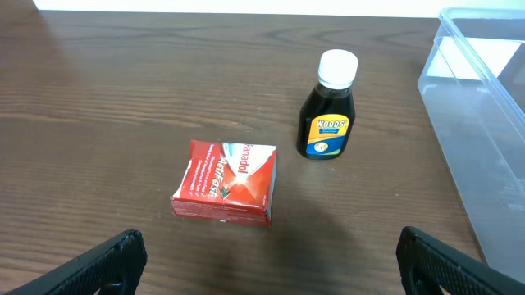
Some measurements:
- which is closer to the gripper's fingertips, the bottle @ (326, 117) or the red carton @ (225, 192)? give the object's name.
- The red carton
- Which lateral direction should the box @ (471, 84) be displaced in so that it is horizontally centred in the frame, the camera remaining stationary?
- Left
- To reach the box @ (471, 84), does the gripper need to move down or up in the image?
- Up
